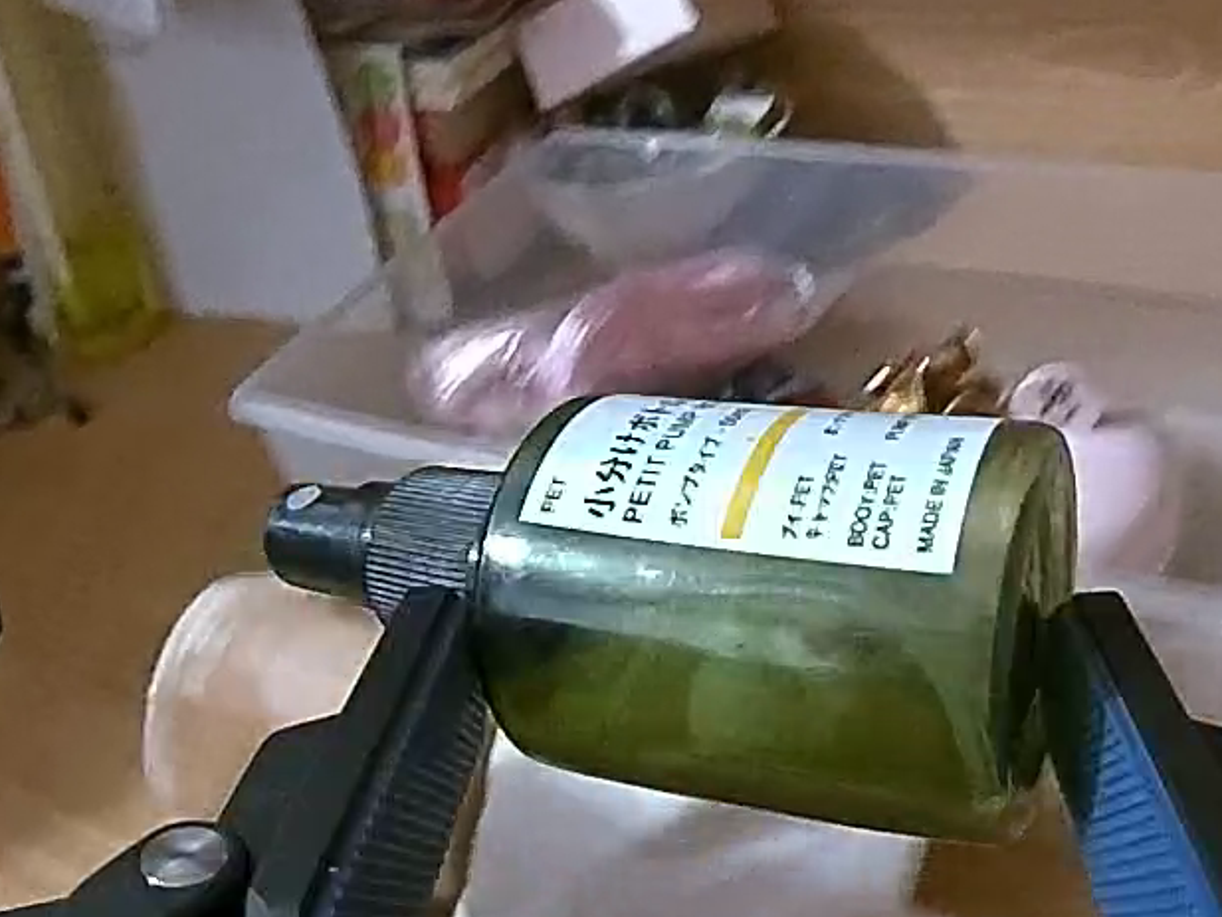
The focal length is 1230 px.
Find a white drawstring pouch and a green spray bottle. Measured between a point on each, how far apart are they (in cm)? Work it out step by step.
White drawstring pouch: pixel (614, 910), depth ~ 18.9 cm
Green spray bottle: pixel (769, 607), depth ~ 10.1 cm
Gap across the image ~ 7.9 cm
Depth gap = 18.9 - 10.1 = 8.8 cm
Distance = sqrt(gap across the image**2 + depth gap**2) = sqrt(7.9**2 + 8.8**2) = 11.8 cm
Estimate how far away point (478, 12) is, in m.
0.411
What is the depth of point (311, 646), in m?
0.231
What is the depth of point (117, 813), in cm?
26.7
